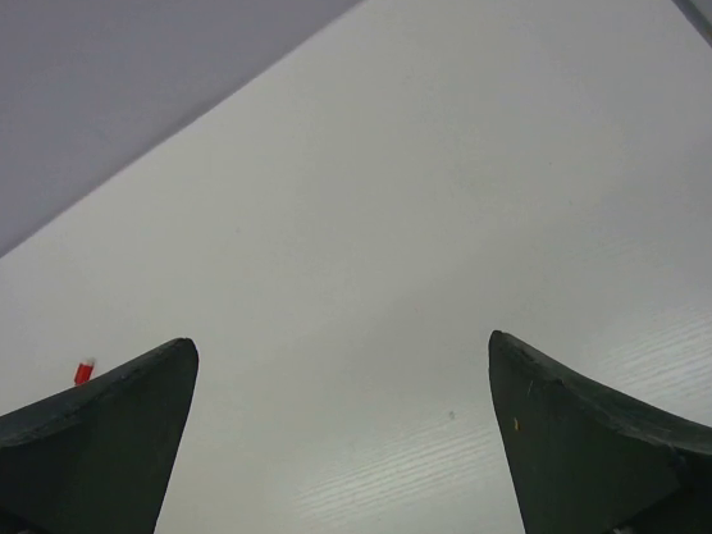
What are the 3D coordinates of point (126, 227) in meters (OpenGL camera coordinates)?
(-0.297, 0.051, -0.654)

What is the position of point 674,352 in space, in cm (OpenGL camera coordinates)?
(20.8, -5.6, -32.5)

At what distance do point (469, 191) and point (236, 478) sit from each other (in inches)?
13.01

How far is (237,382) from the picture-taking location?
489 millimetres

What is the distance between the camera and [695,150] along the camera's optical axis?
361mm

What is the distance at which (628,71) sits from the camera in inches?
15.92

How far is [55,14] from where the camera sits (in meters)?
0.490

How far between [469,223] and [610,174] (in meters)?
0.112

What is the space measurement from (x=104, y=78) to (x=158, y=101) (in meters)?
0.062

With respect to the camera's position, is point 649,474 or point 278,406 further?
point 278,406

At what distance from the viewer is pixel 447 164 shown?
1.497 feet

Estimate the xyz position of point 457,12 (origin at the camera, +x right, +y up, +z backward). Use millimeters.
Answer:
(102, 255, -509)

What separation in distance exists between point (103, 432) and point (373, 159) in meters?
0.431

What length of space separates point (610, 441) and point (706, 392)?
0.301 m

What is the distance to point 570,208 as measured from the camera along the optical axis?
390 millimetres

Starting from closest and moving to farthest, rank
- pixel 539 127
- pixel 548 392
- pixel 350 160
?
pixel 548 392, pixel 539 127, pixel 350 160

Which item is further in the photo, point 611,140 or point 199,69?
point 199,69

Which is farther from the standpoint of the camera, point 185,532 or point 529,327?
point 185,532

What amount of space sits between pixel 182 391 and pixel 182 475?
0.406 meters

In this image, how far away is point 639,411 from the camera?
0.084 m

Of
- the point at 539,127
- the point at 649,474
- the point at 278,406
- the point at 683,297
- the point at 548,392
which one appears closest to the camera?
the point at 649,474

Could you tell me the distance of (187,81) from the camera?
23.26 inches

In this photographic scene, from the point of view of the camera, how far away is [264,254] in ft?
1.727
